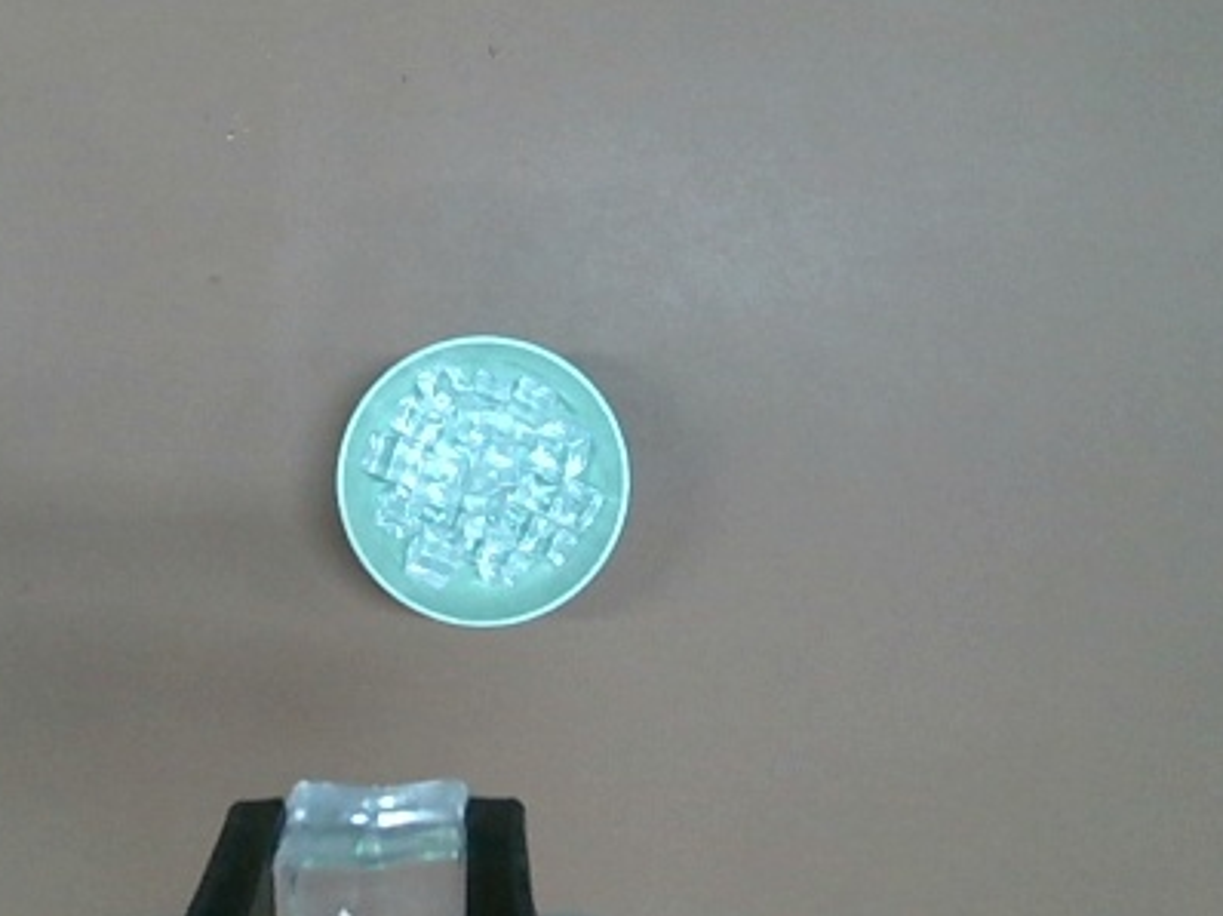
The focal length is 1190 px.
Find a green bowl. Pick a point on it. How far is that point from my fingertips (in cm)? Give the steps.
Where the fingertips would meet: pixel (374, 865), depth ≈ 16.4 cm
Green bowl: pixel (468, 604), depth ≈ 57.3 cm
Forward = object depth - fingertip depth = 57.3 - 16.4 = 40.9 cm
Right of the fingertips ≈ 1.8 cm
Down from the fingertips ≈ 2.3 cm
Total distance = √(forward² + right² + down²) = √(40.9² + 1.8² + 2.3²) = 41.0 cm
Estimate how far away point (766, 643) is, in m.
0.604
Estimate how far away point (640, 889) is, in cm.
61.4
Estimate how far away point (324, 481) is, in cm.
60.3
